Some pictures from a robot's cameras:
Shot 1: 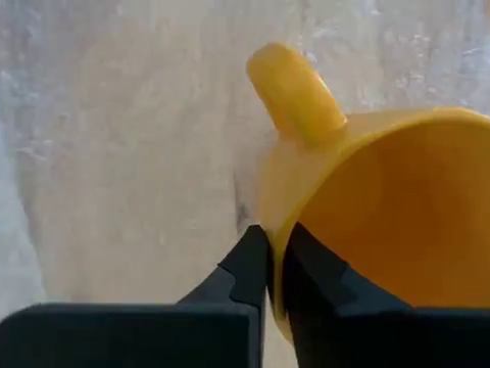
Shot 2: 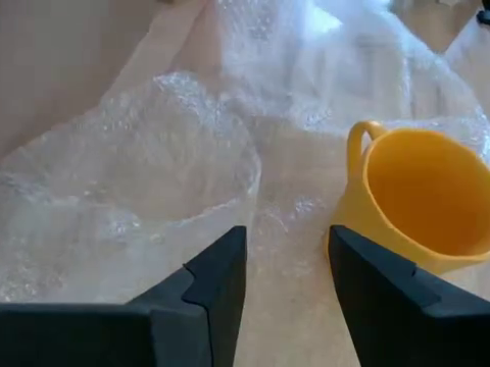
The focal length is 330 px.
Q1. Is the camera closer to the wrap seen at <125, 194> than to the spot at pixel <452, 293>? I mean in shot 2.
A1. Nope

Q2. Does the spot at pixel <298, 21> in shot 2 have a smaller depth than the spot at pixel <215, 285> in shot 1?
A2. Nope

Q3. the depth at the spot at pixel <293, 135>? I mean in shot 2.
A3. 0.328 meters

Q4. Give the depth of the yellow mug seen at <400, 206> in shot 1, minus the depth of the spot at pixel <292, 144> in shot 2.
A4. -0.180 meters

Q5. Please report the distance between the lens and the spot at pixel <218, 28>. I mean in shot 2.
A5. 0.406 meters

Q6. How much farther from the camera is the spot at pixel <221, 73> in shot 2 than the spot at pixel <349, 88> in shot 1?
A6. 0.159 meters

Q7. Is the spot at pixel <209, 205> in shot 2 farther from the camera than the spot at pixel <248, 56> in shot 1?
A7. Yep

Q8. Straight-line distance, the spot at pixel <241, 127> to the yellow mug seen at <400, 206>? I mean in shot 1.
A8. 0.102 meters

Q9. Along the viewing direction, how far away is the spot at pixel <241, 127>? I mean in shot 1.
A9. 0.203 meters

